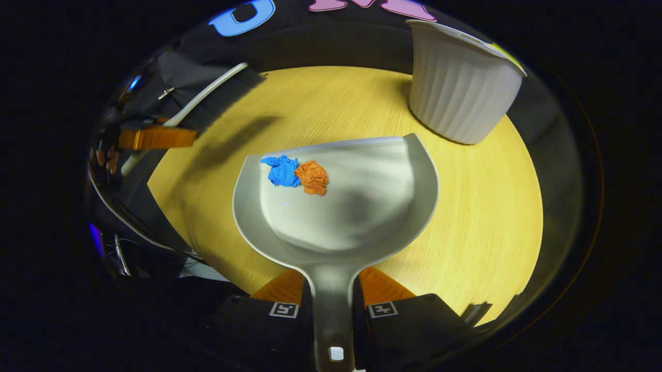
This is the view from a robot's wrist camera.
The estimated depth of the dustpan at x=327, y=234 from the camera is 14.9 cm.
From the image, the width of the orange scrap at x=311, y=173 is estimated at 2.8 cm.
The 3D distance between the dustpan at x=327, y=234 and the blue scrap at x=283, y=166 comes to 9.7 cm.
